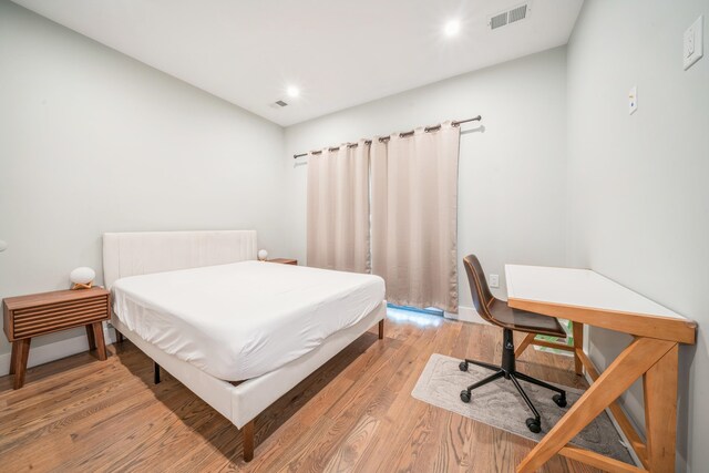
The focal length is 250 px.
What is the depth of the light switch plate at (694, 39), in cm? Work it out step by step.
Opposite edges: (701, 15), (684, 69)
Actual size ≈ 19.8 cm
Apparent size = √((701 − 684)² + (69 − 15)²) = 57 px
Distance = focal length × actual size / apparent size = 250 × 19.8 / 57 = 86.8 cm
